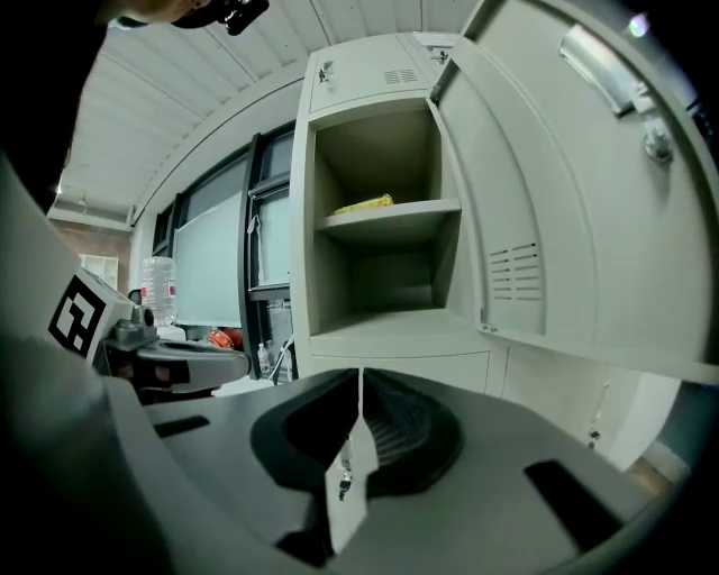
Question: Say how far the spot at pixel 228,193 is from the spot at pixel 294,194. Give it in inches. Number only.
Answer: 70.2

Question: From the camera's point of view, is the spot at pixel 371,303 or the spot at pixel 228,193 farther away?
Answer: spot at pixel 228,193

Question: If you measured from the camera, would the spot at pixel 294,194 or the spot at pixel 287,275 be closer?
Answer: spot at pixel 294,194

Question: how far apart the spot at pixel 287,275 and the spot at pixel 254,375
Give it in inches. Number only.
Answer: 31.9

